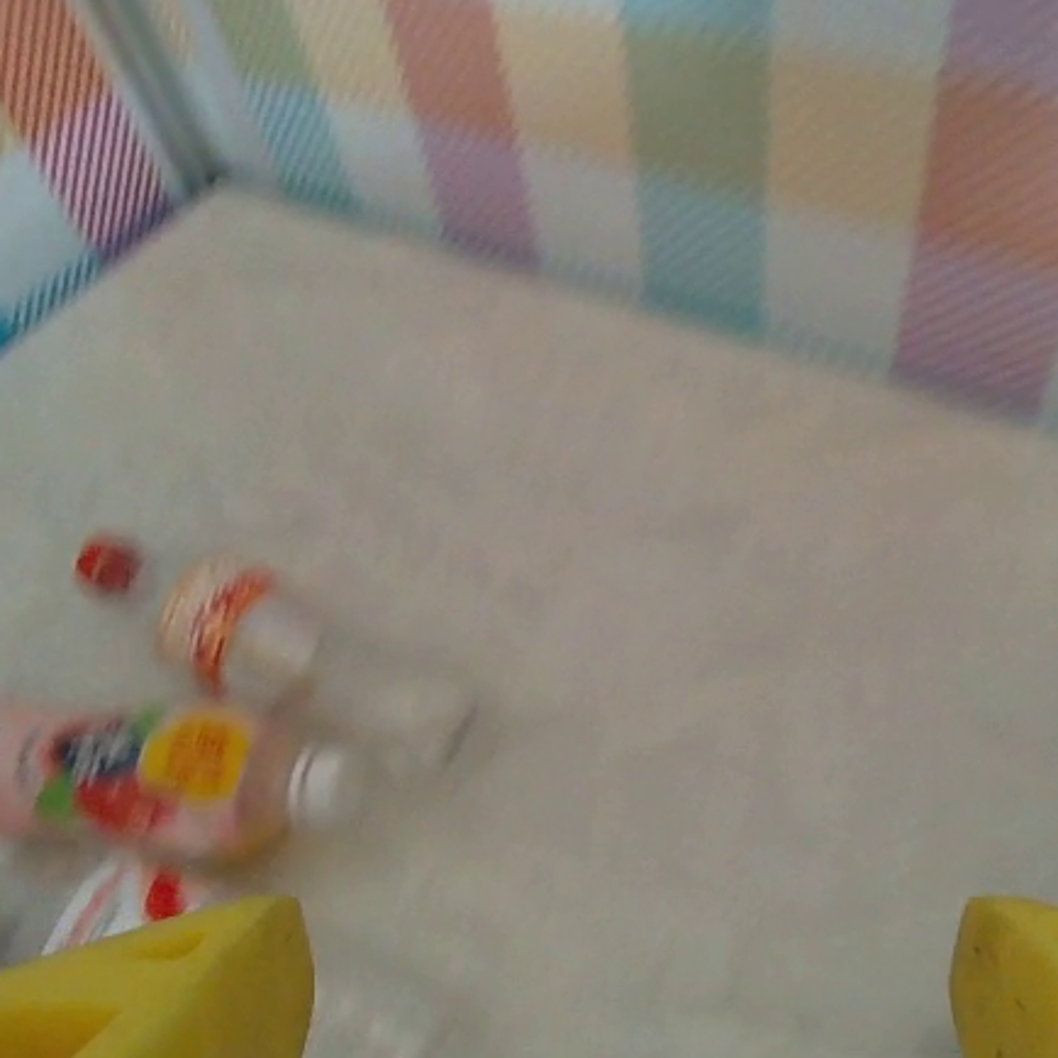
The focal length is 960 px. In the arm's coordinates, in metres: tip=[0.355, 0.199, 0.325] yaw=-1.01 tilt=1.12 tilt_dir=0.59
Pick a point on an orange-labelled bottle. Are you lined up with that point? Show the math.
Orange-labelled bottle: at (240, 630)
Where the gripper would land if lowered straight down: below the image
Error right in the image ≈ -0.193 m
Error up in the image ≈ 0.223 m
Image right, in the arm's axes = (cos(yaw), sin(yaw)) = (cos(-1.01), sin(-1.01)) = (0.532, -0.847)
Image up, in the arm's axes = (-sin(yaw), cos(yaw)) = (0.847, 0.532)
Move = error right × image right + error up × image up = -0.193 × (0.532, -0.847) + 0.223 × (0.847, 0.532) = (0.086, 0.282) m
Target = tip + move = (0.355, 0.199) + (0.086, 0.282) = (0.441, 0.481) m
Distance to move = √(0.086² + 0.282²) = 0.295 m
Lined up (within 0.02 m)? 0.295 ≥ 0.02, so no
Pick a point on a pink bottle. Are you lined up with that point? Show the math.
Pink bottle: at (69, 769)
Where the gripper would land if lowered straight down: below the image
Error right in the image ≈ -0.252 m
Error up in the image ≈ 0.157 m
Image right, in the arm's axes = (cos(yaw), sin(yaw)) = (cos(-1.01), sin(-1.01)) = (0.532, -0.847)
Image up, in the arm's axes = (-sin(yaw), cos(yaw)) = (0.847, 0.532)
Move = error right × image right + error up × image up = -0.252 × (0.532, -0.847) + 0.157 × (0.847, 0.532) = (-0.001, 0.297) m
Target = tip + move = (0.355, 0.199) + (-0.001, 0.297) = (0.354, 0.496) m
Distance to move = √((-0.001)² + 0.297²) = 0.297 m
Lined up (within 0.02 m)? 0.297 ≥ 0.02, so no
